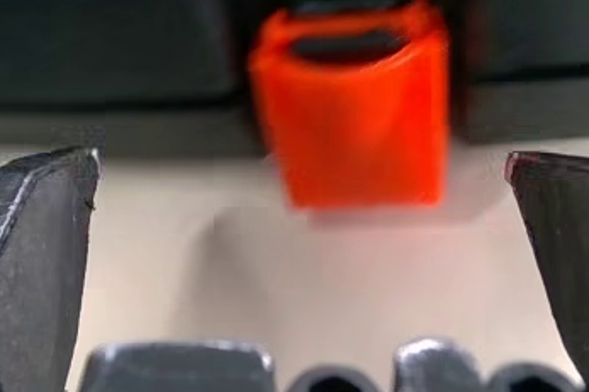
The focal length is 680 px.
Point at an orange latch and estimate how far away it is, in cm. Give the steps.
Location: (348, 85)
Endpoints: (259, 110), (447, 99)
Size in pixels = √((447 − 259)² + (110 − 99)²) = 188 px
True size ≈ 2.9 cm
Depth = focal length × true size / size in pixels = 680 × 2.9 / 188 = 10.5 cm
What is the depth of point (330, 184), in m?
0.113
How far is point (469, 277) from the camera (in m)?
0.116
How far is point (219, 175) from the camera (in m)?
0.137
